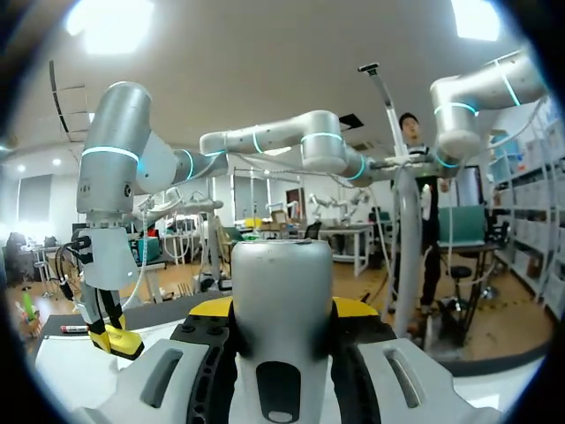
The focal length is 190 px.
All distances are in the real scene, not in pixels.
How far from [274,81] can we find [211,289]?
2489mm

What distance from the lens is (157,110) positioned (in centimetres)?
187.4

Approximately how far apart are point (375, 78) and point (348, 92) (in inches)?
76.10

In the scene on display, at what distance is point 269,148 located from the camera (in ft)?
1.88

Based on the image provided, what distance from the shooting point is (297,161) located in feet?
15.85

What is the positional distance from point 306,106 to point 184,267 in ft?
12.80

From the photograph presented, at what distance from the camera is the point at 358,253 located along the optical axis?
2.78m

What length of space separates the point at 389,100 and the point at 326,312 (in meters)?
0.99

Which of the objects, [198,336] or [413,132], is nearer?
[198,336]

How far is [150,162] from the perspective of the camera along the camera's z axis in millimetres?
240

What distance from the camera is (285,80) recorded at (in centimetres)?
181.9

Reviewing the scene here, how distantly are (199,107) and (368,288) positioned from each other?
11.200 feet

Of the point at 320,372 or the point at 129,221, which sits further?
the point at 129,221

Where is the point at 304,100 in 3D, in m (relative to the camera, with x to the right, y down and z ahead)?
(0.240, -1.678, 2.262)

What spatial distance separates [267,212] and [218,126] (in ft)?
9.71

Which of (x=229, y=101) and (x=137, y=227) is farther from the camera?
(x=229, y=101)

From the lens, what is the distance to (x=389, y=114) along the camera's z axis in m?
0.73

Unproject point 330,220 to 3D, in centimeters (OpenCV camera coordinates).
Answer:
(92.5, 3.6, 391.4)

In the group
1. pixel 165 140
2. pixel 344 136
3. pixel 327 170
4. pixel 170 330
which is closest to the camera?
pixel 170 330

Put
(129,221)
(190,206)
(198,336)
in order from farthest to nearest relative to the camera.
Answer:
1. (190,206)
2. (129,221)
3. (198,336)

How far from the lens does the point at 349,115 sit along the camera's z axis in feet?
8.71

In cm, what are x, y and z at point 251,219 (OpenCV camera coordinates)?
(-92.6, 2.0, 476.5)

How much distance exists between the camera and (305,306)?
7.3 centimetres
